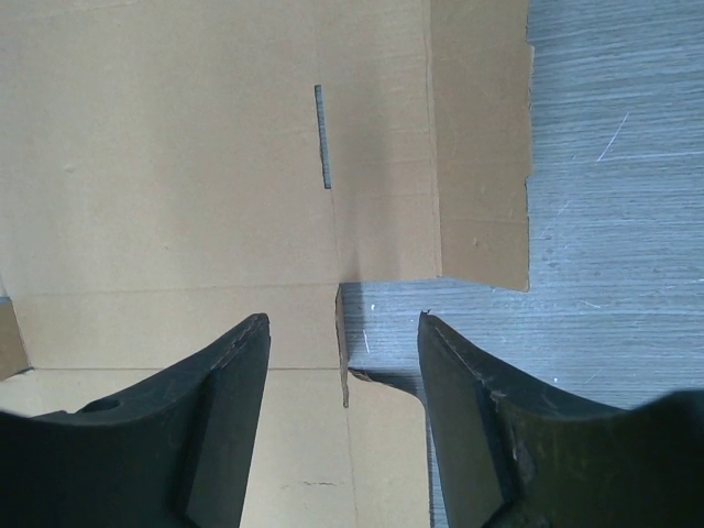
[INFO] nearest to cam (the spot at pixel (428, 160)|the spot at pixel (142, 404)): the spot at pixel (142, 404)
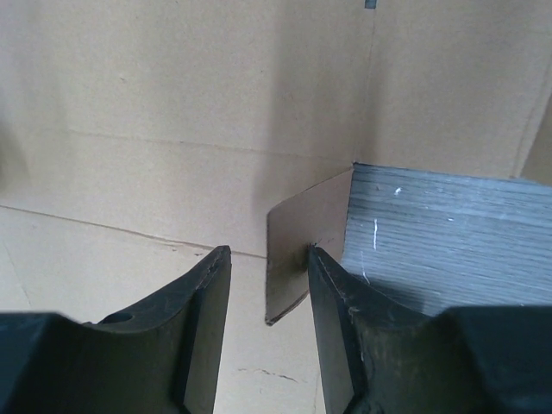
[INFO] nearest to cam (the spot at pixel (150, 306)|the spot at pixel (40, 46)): the spot at pixel (150, 306)
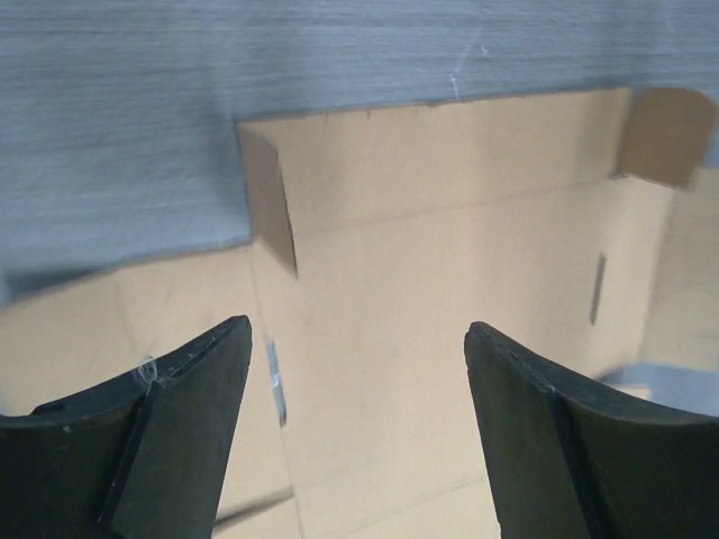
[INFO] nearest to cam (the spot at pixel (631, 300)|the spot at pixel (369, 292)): the spot at pixel (369, 292)
